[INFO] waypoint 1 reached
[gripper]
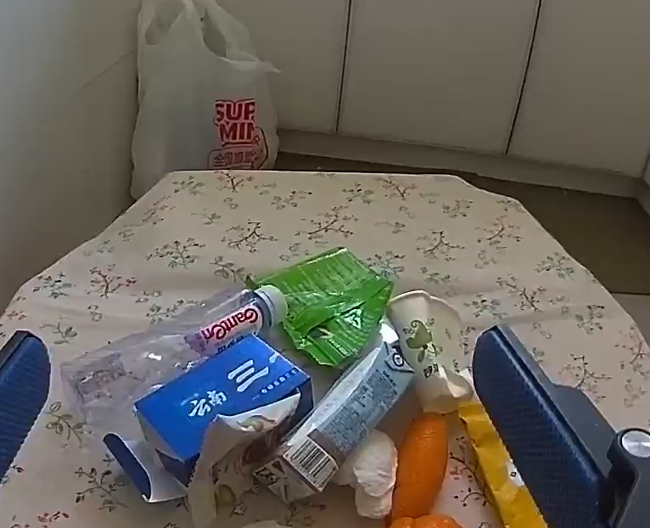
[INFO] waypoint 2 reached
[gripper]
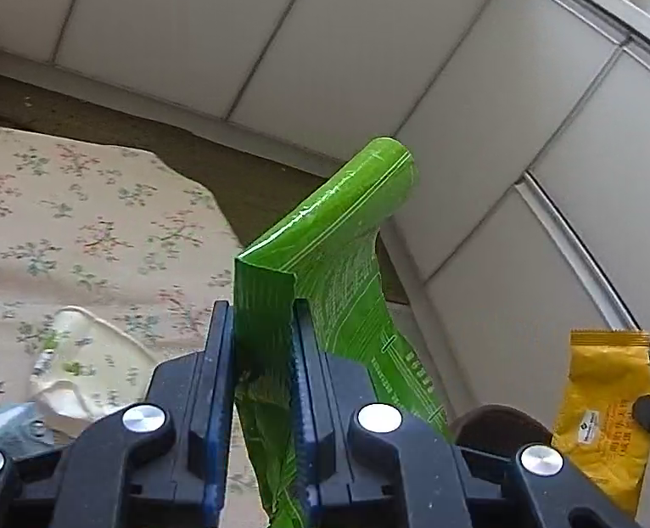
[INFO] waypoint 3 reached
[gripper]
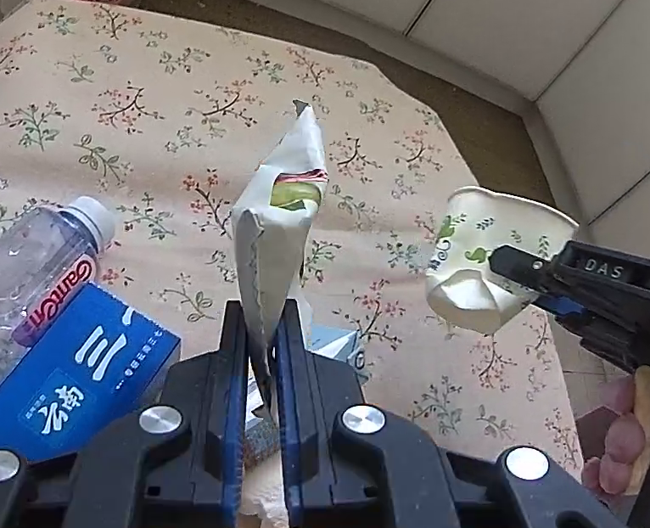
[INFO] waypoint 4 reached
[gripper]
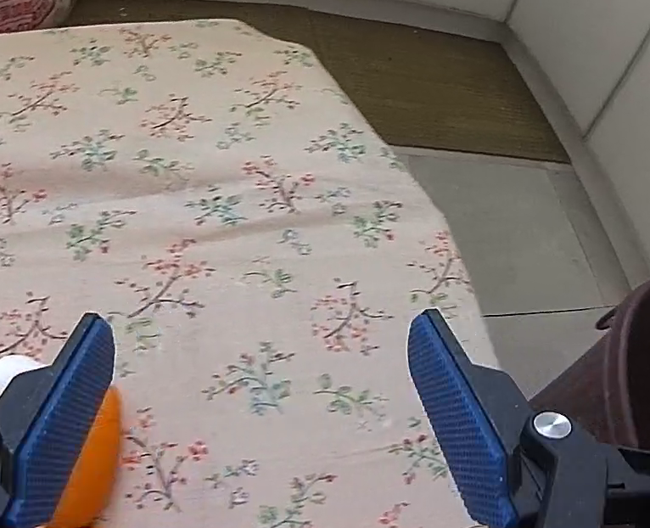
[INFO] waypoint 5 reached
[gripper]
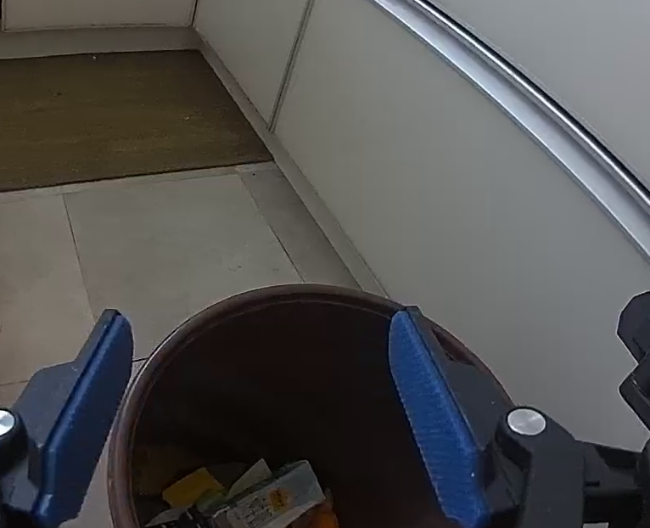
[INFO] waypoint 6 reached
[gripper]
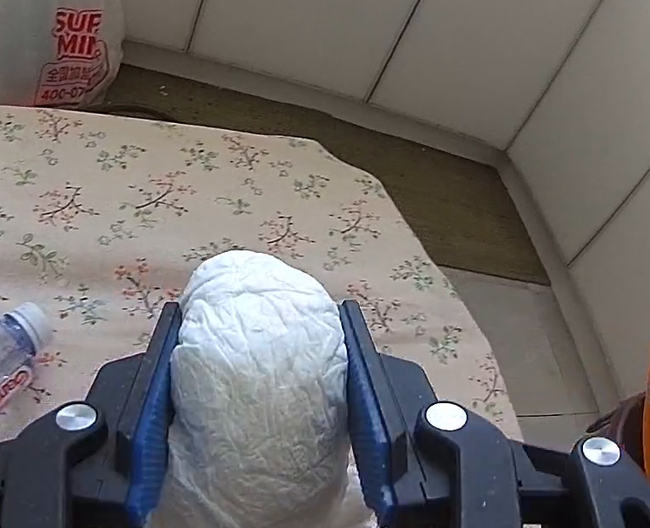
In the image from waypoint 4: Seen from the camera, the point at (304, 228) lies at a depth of 37.2 centimeters.
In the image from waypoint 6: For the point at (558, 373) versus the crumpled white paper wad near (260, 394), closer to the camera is the crumpled white paper wad near (260, 394).
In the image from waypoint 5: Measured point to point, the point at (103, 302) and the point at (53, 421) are 58.7 centimeters apart.
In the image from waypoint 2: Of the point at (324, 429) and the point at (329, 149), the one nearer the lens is the point at (324, 429).
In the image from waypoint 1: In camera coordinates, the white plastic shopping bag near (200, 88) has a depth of 86.9 centimeters.
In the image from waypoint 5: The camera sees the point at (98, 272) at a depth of 63.9 centimeters.
